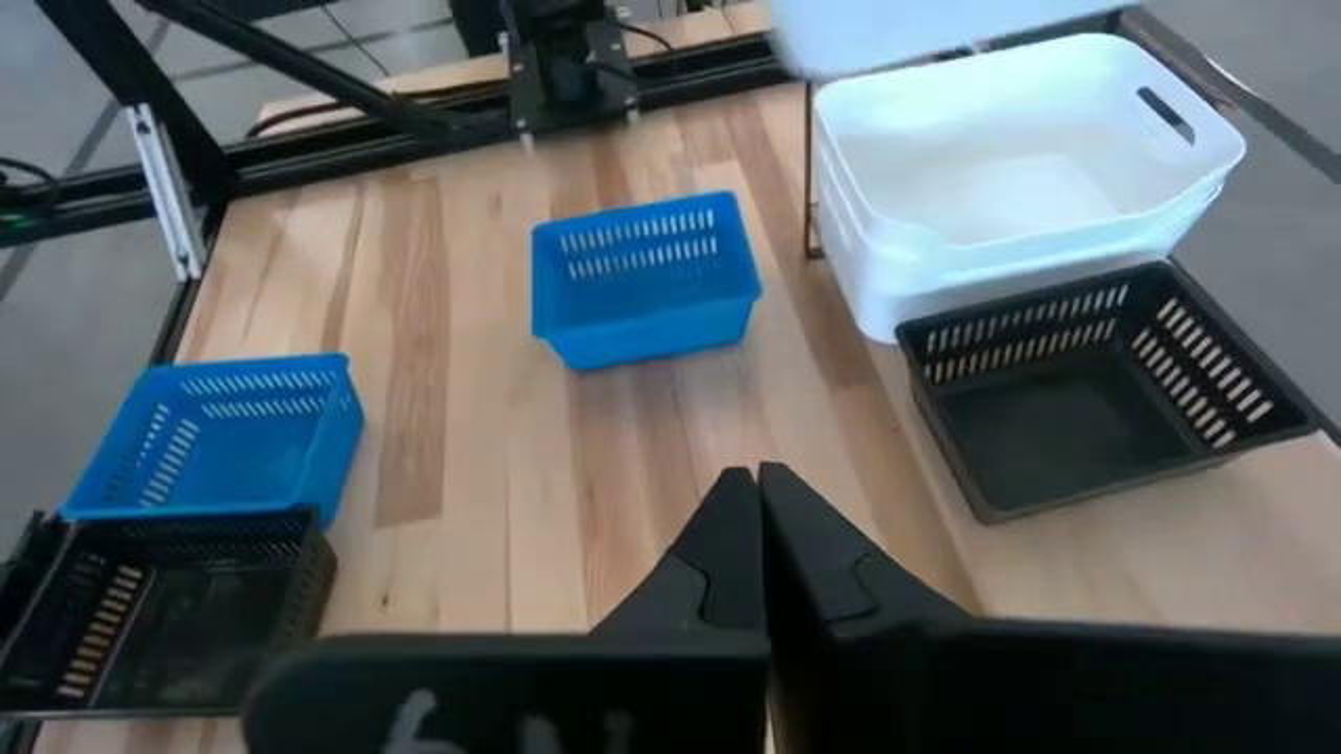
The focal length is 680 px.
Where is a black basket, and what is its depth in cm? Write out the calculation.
Position in the image: (1090, 398)
Opposite edges: (1080, 282), (1134, 484)
Apparent size = √((1134 - 1080)² + (484 - 282)²) = 209 px
Real size ≈ 11.1 cm
Depth = focal length × real size / apparent size = 680 × 11.1 / 209 = 36.1 cm
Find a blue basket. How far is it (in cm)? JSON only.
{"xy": [638, 273], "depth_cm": 54.0}
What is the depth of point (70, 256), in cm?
66.5
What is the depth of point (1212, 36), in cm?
209.3
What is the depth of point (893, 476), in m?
0.417
